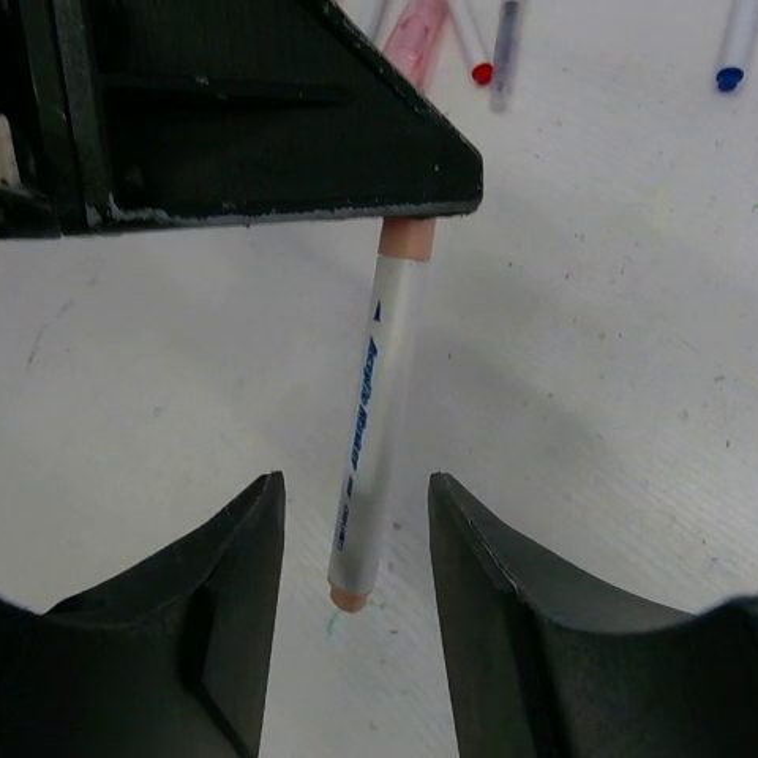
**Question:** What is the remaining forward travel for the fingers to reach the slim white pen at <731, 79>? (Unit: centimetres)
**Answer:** Looks like 17.1 cm.

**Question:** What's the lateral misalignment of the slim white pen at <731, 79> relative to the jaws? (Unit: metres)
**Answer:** For the slim white pen at <731, 79>: 0.150 m to the right.

